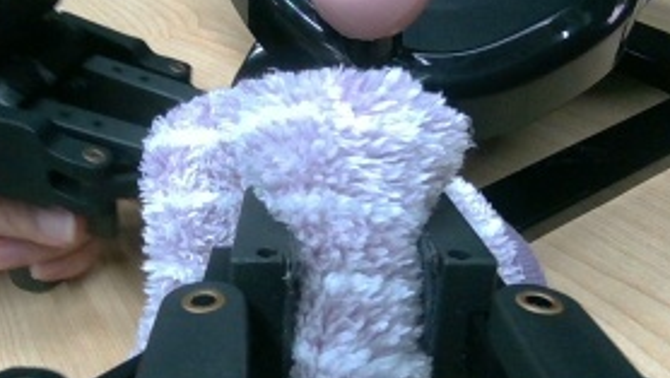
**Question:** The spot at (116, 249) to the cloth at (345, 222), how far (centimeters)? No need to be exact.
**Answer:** About 19 centimeters

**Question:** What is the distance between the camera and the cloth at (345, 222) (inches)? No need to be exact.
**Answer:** About 3 inches

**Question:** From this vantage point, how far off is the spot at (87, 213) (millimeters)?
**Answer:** About 157 millimeters

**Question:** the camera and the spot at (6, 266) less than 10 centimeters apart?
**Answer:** Nope

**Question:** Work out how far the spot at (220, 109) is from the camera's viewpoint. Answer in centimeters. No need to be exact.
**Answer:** About 11 centimeters

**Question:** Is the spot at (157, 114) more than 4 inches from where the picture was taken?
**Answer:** Yep

